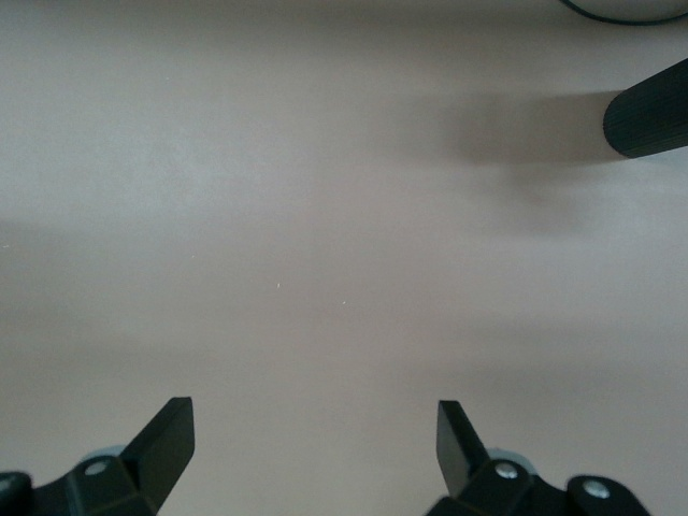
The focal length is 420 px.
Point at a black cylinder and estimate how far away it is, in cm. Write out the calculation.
Location: (646, 118)
Opposite edges: (642, 81), (659, 151)
Apparent size = √((659 − 642)² + (151 − 81)²) = 72 px
Real size ≈ 8.7 cm
Distance from the camera = focal length × real size / apparent size = 420 × 8.7 / 72 = 50.7 cm
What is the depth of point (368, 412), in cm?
62.0
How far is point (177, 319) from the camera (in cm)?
61.6
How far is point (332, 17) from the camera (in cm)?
57.6
